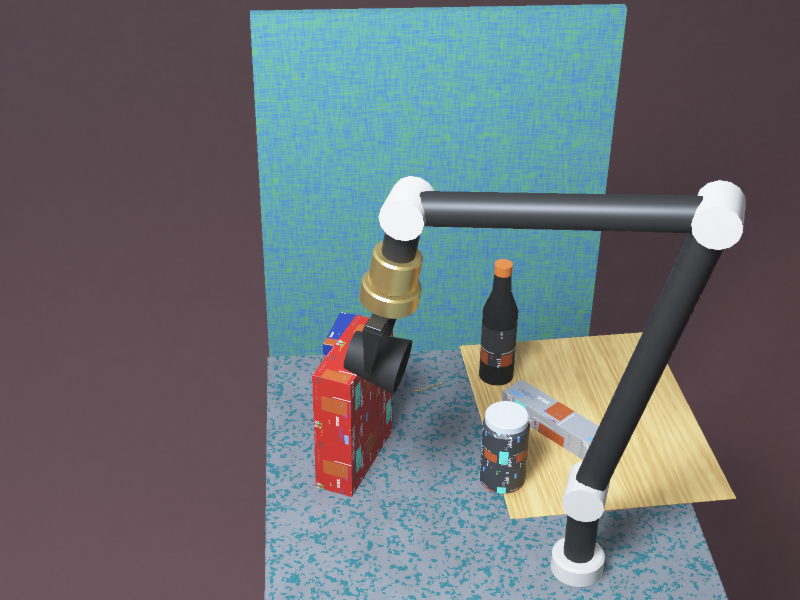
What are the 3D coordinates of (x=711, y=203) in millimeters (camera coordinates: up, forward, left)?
(110, 1469, -356)

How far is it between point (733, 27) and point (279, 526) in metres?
4.490

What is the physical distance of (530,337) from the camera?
8.947 ft

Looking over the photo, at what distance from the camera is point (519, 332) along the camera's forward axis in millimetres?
2717

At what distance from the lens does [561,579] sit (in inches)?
72.63

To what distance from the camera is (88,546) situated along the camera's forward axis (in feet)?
10.146

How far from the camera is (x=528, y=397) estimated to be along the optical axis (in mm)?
2136

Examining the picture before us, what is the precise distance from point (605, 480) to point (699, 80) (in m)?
3.880

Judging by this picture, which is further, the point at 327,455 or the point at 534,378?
the point at 534,378

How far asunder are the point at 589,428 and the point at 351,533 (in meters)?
0.429

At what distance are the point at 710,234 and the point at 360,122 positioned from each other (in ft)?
3.467

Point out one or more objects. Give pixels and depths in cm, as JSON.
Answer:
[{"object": "bottle", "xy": [499, 329], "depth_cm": 215.8}]

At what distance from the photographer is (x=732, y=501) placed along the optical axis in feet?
10.658

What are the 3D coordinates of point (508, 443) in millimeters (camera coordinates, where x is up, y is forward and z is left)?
(-216, 1935, -163)

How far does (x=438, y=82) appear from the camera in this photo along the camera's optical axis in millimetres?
2377

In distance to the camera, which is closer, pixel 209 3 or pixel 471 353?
pixel 471 353

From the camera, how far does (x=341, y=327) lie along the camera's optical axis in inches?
81.40

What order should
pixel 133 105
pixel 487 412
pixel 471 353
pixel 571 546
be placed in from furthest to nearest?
pixel 133 105, pixel 471 353, pixel 487 412, pixel 571 546
